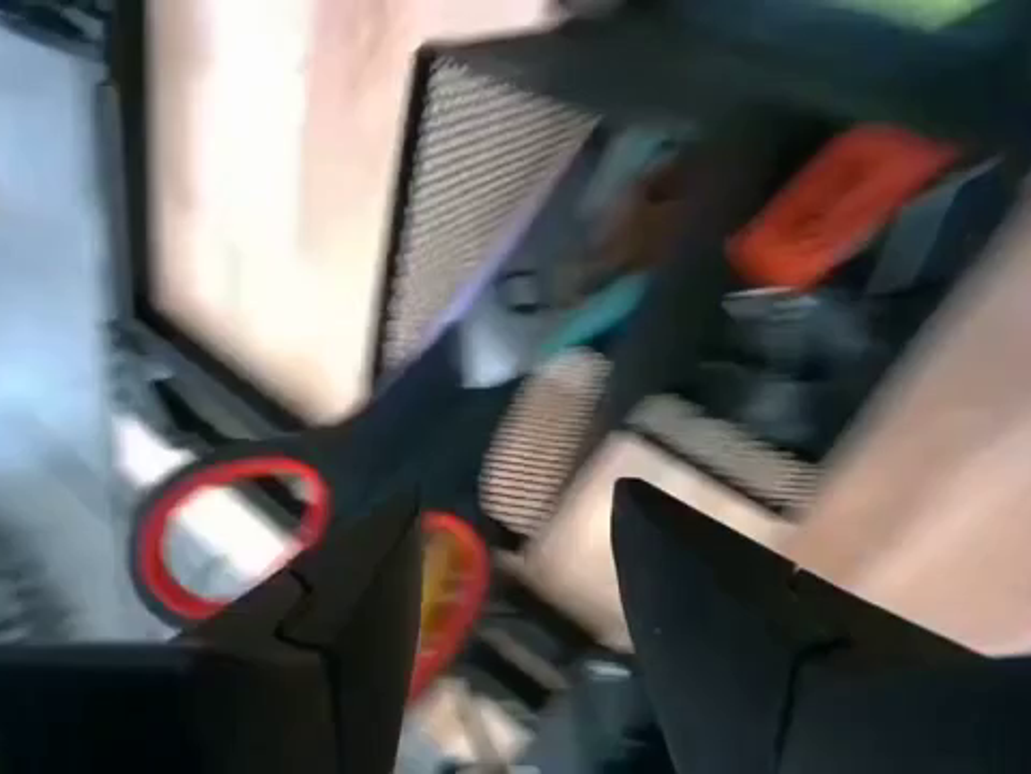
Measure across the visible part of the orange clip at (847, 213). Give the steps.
Physical size ≈ 2.4 cm
Opposite edges: (806, 166), (871, 240)
Size in the image = √((871 − 806)² + (240 − 166)²) = 98 px
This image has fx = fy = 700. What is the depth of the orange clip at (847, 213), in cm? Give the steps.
Distance = focal length × physical size / size in the image = 700 × 2.4 / 98 = 17.1 cm
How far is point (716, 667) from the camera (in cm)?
7.2
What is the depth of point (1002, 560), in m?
0.198
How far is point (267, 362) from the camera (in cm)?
36.4
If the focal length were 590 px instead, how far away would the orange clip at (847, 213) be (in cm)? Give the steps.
Distance = focal length × physical size / size in the image = 590 × 2.4 / 98 = 14.4 cm
